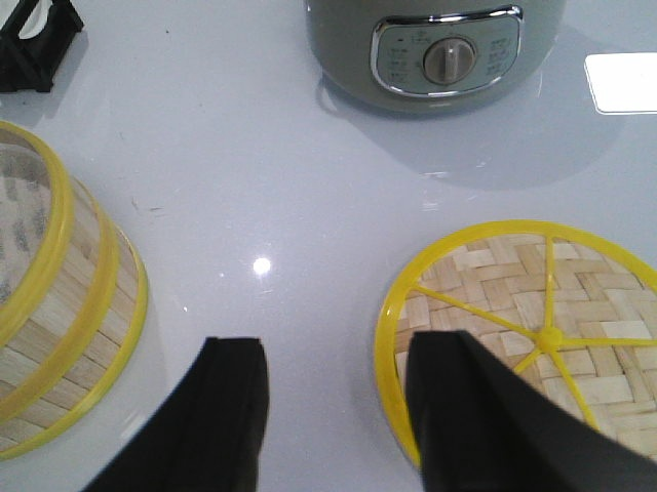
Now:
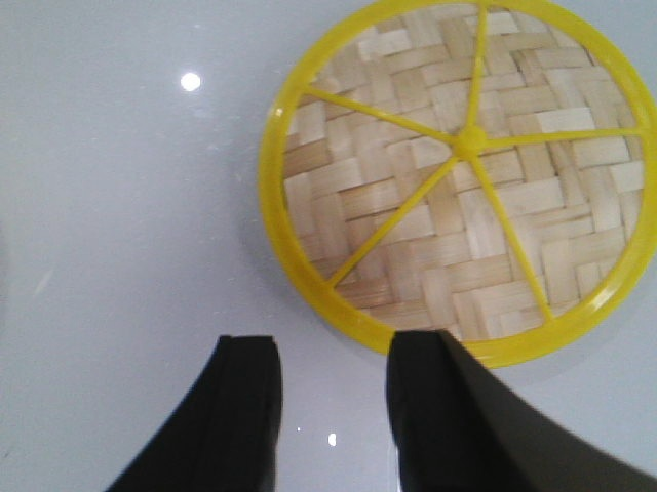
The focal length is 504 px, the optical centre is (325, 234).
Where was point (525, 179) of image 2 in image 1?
[597, 374]
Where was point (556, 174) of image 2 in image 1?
[624, 373]
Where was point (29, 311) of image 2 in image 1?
hidden
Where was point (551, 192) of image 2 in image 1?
[621, 387]
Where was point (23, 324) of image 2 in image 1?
hidden
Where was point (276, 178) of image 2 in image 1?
[390, 352]
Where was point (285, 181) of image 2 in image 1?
[397, 355]
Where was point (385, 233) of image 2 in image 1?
hidden
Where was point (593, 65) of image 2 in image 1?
[643, 288]
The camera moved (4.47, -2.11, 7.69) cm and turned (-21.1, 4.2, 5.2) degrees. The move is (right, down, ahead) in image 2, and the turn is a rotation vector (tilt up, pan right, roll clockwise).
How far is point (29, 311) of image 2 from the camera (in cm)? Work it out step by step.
In image 1: hidden, so can't triangulate
Depth ≈ 29.1 cm
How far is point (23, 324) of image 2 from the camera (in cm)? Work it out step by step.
In image 1: hidden, so can't triangulate
Depth ≈ 29.0 cm
